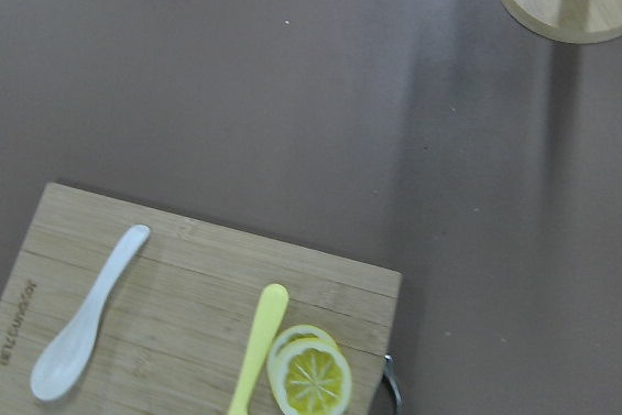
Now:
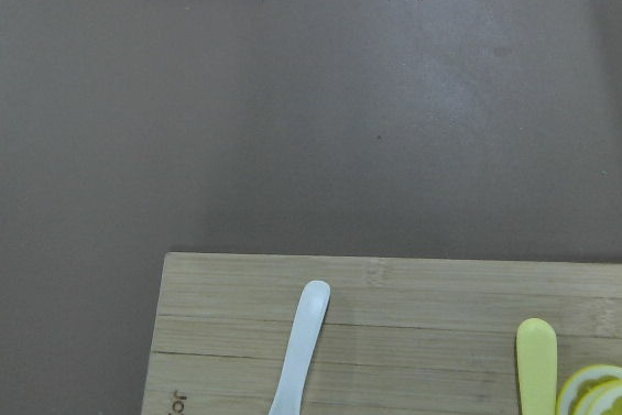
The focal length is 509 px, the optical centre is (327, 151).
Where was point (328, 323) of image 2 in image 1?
[142, 256]
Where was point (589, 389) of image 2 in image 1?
[296, 339]
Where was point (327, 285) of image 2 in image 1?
[148, 230]
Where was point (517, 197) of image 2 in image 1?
[309, 196]
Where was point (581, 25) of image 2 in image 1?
[403, 74]
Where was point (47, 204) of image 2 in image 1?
out of view
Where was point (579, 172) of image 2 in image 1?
[359, 188]
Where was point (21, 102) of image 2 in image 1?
out of view
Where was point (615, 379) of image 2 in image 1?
[315, 337]
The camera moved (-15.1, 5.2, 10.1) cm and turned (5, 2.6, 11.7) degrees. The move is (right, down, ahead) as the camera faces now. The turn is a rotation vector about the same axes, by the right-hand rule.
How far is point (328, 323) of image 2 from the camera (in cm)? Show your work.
Match in image 1: (142, 256)
Lens distortion: small
Corrected for the turn = (142, 256) rotated by (-5, -2.6, -11.7) degrees = (141, 345)
Shift in x = 141 − 328 = -187 px
Pixels from centre = 141 − 327 = -186 px
Depth = (focal length × move right − pixels from centre × move ahead) / shift = (509 × (-15.1) − (-186) × 10.1) / (-187) = (-7685.9 − (-1878.6)) / (-187) = -5807.3 / (-187) = 31.1 cm
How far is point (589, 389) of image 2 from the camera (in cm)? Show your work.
Match in image 1: (296, 339)
Lens distortion: small
Corrected for the turn = (296, 339) rotated by (-5, -2.6, -11.7) degrees = (316, 396)
Shift in x = 316 − 589 = -273 px
Pixels from centre = 316 − 327 = -11 px
Depth = (focal length × move right − pixels from centre × move ahead) / shift = (509 × (-15.1) − (-11) × 10.1) / (-273) = (-7685.9 − (-111.1)) / (-273) = -7574.8 / (-273) = 27.7 cm
